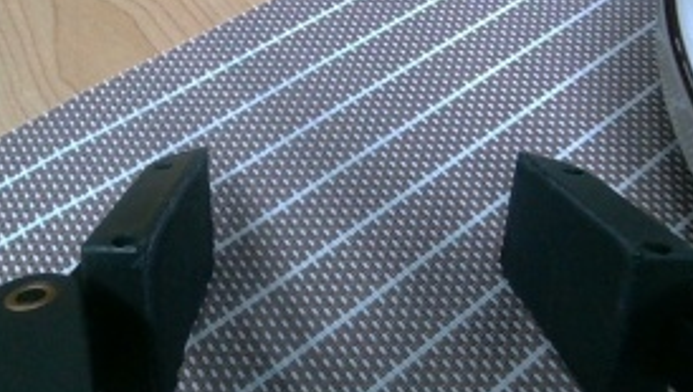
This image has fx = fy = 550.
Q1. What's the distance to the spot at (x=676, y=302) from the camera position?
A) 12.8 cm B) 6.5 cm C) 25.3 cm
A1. B)

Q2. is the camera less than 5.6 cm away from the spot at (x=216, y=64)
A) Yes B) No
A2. B)

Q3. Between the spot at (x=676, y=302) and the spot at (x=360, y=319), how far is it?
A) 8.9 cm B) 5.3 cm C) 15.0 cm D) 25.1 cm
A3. B)

